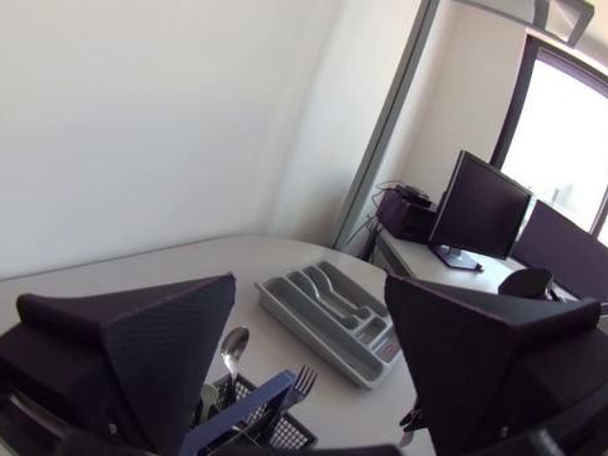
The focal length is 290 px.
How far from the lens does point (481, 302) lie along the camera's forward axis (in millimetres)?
62

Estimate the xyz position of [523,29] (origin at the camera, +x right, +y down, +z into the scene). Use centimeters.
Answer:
(181.7, -158.3, 139.4)

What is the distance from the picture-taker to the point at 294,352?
0.571 metres

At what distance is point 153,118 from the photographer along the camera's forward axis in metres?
0.540

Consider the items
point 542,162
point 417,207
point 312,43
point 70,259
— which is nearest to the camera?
point 70,259

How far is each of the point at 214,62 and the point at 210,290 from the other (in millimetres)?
664

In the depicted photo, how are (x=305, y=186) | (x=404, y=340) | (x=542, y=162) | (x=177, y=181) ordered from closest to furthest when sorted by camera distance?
(x=404, y=340), (x=177, y=181), (x=305, y=186), (x=542, y=162)

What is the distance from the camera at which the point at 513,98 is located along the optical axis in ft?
5.463

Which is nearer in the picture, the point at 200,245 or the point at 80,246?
the point at 80,246

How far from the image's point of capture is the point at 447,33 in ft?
5.639

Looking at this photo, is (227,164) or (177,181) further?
(227,164)

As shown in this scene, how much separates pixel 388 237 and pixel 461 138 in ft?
3.931

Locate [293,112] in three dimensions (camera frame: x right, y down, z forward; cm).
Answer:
(-3.6, -37.7, 88.3)

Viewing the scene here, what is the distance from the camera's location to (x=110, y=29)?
1.149ft

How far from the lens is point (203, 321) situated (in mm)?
87

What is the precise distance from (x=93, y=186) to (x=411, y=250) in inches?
52.70

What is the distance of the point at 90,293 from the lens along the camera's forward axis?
47.9cm

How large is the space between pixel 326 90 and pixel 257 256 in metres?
0.633

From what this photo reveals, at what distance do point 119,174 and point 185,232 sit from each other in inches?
11.20

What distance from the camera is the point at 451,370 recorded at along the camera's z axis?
6.4 cm

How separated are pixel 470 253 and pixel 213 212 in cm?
157.1

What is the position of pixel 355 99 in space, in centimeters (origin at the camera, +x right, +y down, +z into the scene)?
(22.1, -55.2, 113.6)

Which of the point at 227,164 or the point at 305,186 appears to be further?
the point at 305,186
